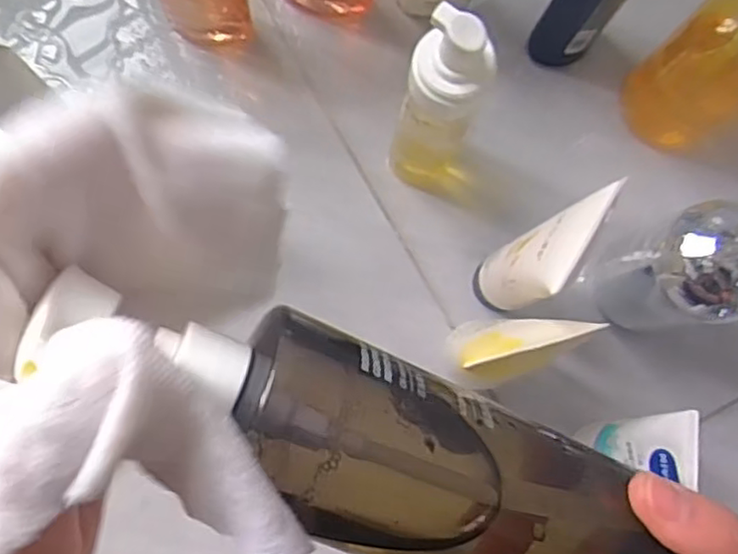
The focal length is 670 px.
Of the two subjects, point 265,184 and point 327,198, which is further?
point 327,198

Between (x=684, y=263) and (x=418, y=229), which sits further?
(x=418, y=229)

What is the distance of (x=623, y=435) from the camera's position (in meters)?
0.437

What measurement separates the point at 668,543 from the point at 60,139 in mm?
202

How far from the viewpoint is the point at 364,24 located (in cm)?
53.7

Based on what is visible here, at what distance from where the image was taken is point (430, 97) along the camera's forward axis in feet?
1.231

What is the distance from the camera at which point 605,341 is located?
531 mm

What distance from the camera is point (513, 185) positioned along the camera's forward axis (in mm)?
534

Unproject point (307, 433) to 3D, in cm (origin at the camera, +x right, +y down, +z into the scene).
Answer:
(-1.9, 4.6, 19.5)

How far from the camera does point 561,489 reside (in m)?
0.241

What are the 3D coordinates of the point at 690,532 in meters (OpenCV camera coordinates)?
(0.095, 0.077, 0.203)

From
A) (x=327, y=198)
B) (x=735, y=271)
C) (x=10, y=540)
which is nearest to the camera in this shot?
(x=10, y=540)

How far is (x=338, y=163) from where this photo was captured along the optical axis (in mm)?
518

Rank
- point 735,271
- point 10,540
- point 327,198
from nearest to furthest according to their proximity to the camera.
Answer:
point 10,540, point 735,271, point 327,198

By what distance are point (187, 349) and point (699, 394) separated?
447 millimetres

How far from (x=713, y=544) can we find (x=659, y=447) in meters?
0.214

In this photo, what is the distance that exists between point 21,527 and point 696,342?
0.483 m

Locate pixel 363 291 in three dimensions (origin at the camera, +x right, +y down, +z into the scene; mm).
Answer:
(-5, 12, 499)

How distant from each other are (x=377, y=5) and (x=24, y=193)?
0.434 metres

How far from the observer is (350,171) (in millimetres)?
520

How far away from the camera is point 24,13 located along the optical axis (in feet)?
1.748

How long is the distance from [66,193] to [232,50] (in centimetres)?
41.2

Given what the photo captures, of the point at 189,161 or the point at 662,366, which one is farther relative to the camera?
the point at 662,366
